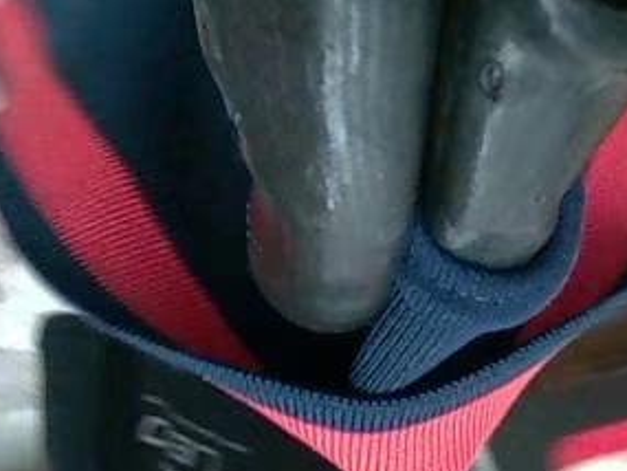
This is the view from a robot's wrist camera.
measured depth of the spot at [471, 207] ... 7.0 cm
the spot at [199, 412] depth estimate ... 86.6 cm
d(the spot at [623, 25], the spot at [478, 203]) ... 2.2 cm
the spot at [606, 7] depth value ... 7.6 cm
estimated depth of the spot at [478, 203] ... 6.9 cm
